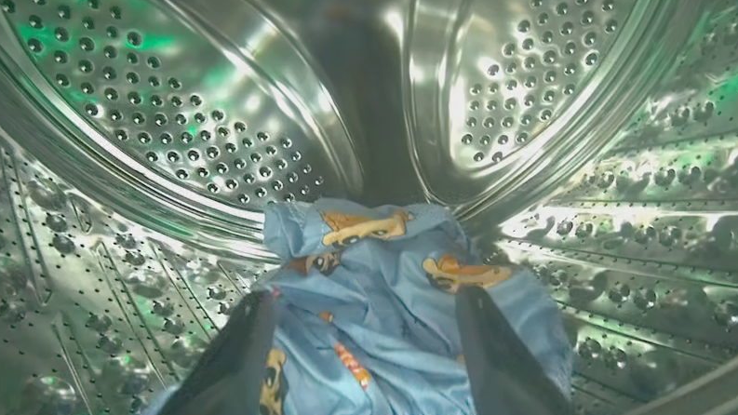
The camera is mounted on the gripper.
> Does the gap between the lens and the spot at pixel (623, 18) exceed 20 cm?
yes
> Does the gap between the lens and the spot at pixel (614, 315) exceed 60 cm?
no
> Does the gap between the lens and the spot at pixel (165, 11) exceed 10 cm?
yes
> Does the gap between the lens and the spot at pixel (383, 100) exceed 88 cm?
no
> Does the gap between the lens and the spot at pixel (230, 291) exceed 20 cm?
yes
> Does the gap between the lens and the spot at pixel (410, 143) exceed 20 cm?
yes
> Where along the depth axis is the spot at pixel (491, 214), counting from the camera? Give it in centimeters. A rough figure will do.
42
